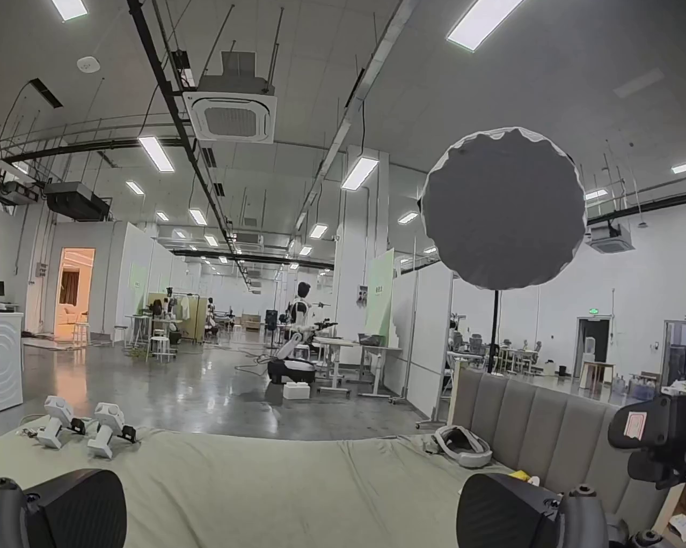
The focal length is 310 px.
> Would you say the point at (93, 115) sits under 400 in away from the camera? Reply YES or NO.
YES
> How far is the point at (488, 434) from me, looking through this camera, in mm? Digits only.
1107
